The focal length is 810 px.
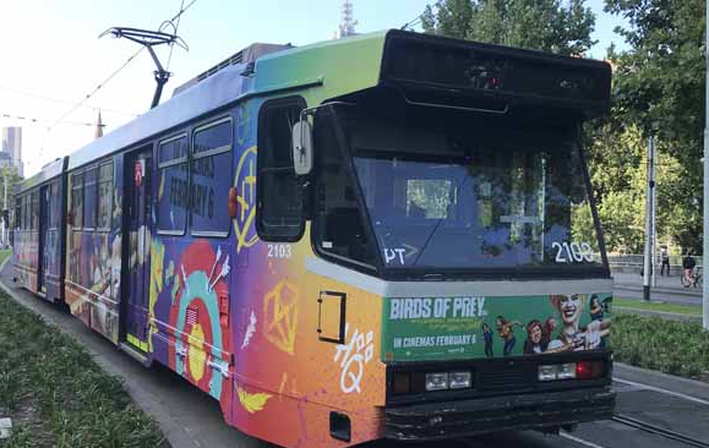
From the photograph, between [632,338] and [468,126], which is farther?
[632,338]

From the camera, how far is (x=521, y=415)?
5.39 metres

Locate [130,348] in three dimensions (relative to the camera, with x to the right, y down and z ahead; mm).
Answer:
(-2712, 1504, 9843)

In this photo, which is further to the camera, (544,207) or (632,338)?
(632,338)

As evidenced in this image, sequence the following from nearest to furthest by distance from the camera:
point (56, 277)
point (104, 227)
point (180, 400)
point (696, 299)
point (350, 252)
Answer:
point (350, 252)
point (180, 400)
point (104, 227)
point (56, 277)
point (696, 299)

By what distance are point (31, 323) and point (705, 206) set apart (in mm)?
11059

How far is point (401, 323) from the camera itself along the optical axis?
514 cm

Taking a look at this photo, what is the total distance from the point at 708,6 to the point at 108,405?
10.6 m

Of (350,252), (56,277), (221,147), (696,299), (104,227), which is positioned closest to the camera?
(350,252)

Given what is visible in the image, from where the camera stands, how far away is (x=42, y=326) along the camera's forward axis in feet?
42.3

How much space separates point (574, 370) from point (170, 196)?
458 cm

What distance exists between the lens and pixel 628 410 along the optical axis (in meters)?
8.40

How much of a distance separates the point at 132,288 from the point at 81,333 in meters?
4.64

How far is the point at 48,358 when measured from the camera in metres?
9.81

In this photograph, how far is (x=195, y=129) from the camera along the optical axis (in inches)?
304

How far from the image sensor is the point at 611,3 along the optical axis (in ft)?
58.2

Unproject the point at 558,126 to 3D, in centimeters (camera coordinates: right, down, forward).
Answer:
(155, -74, 613)

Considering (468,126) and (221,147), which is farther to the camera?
(221,147)

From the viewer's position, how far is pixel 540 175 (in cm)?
595

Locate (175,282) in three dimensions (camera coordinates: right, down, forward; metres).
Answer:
(-1.77, 0.58, 8.04)

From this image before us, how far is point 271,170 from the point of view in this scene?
6129 mm

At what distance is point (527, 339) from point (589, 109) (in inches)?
70.2

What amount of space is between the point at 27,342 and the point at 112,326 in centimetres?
161
